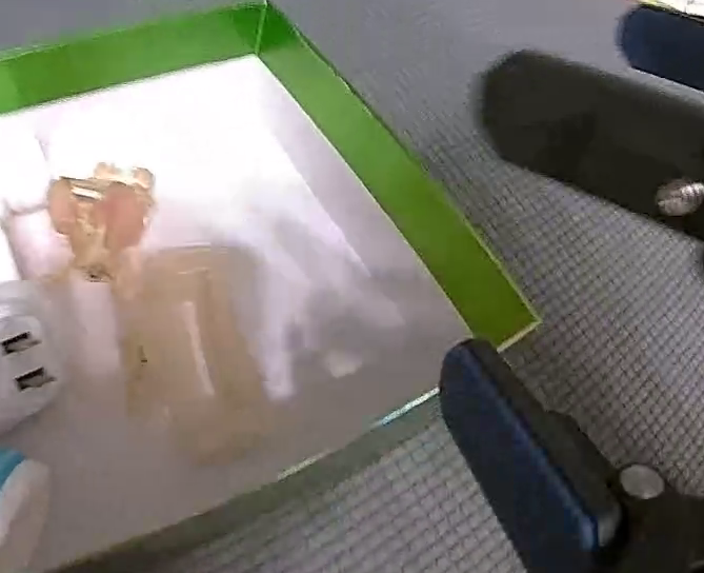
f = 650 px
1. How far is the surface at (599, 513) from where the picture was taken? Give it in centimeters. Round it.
8 cm.
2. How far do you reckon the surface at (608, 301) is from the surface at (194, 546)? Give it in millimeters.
241 mm.
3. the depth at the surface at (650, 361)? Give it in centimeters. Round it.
32 cm.
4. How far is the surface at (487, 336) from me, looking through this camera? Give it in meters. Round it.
0.24 m.
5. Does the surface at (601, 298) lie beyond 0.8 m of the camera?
No.
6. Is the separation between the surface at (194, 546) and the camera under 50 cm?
Yes.
